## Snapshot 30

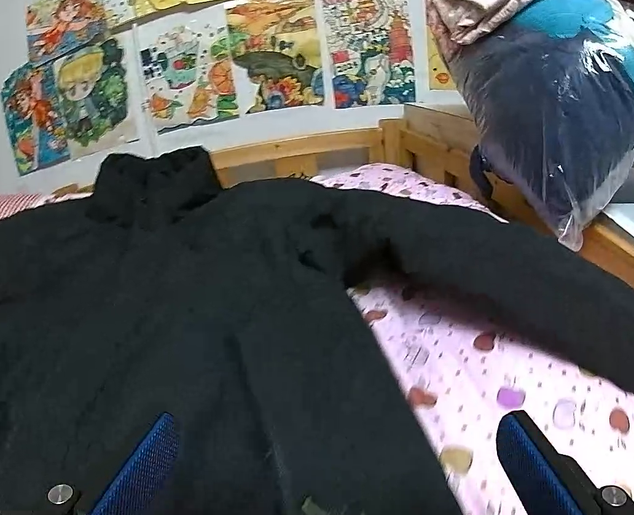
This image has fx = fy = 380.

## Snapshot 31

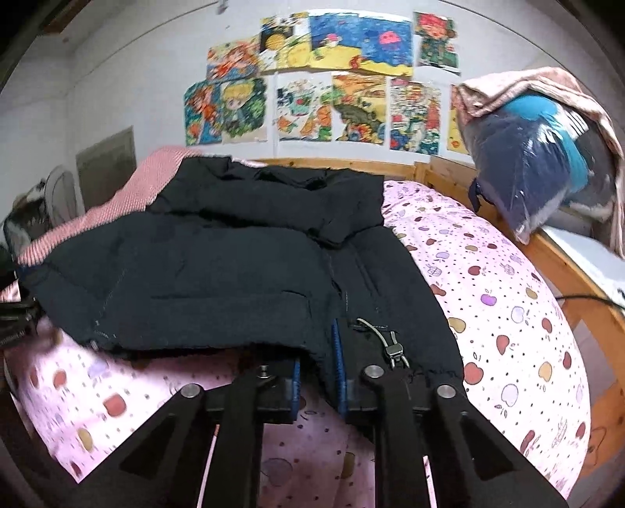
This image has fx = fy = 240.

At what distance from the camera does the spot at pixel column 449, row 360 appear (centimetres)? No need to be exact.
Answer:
The distance from the camera to the spot at pixel column 449, row 360 is 13 centimetres.
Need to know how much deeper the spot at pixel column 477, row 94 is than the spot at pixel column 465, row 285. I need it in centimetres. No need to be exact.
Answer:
The depth gap between the spot at pixel column 465, row 285 and the farther spot at pixel column 477, row 94 is 13 centimetres.
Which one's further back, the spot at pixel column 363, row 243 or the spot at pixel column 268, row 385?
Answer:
Of the two, the spot at pixel column 363, row 243 and the spot at pixel column 268, row 385, the farther is the spot at pixel column 363, row 243.
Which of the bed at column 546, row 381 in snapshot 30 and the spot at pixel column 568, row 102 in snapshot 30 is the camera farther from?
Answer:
Between the bed at column 546, row 381 in snapshot 30 and the spot at pixel column 568, row 102 in snapshot 30, the one lying at greater depth is the spot at pixel column 568, row 102 in snapshot 30.
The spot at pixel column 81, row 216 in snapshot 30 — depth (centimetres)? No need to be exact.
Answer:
The camera sees the spot at pixel column 81, row 216 in snapshot 30 at a depth of 52 centimetres.
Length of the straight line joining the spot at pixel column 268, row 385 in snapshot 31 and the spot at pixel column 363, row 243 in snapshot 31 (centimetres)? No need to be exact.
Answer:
The spot at pixel column 363, row 243 in snapshot 31 lies at a distance from the spot at pixel column 268, row 385 in snapshot 31 of about 25 centimetres.
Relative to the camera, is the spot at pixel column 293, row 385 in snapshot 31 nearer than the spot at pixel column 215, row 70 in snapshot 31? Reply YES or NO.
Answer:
YES.
